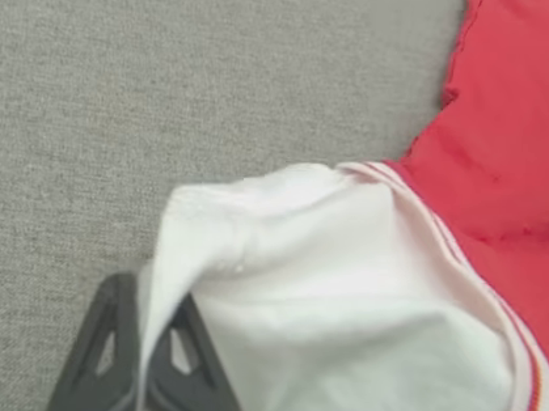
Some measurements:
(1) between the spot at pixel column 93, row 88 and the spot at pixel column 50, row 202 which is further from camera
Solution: spot at pixel column 93, row 88
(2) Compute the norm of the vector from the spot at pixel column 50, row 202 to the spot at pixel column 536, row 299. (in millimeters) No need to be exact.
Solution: 173
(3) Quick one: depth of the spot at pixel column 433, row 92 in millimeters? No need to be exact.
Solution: 311
